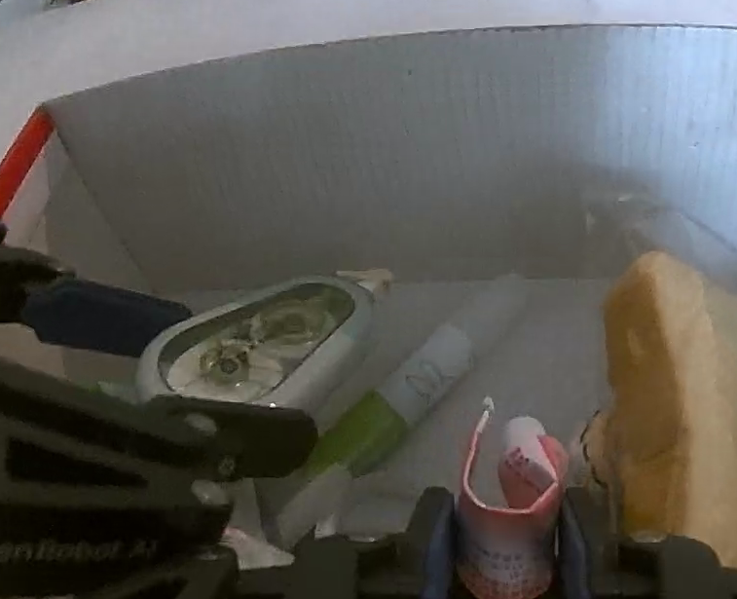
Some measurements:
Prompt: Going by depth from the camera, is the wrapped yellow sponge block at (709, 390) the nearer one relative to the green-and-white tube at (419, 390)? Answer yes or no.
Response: yes

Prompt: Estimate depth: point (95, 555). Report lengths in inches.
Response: Roughly 3.8 inches from the viewpoint.

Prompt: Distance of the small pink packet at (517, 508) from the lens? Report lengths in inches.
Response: That's 4.7 inches.

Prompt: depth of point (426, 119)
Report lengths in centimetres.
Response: 20.9 centimetres from the camera.

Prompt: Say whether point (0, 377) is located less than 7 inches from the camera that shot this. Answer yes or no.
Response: yes

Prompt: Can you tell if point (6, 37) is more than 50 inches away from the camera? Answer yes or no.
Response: no

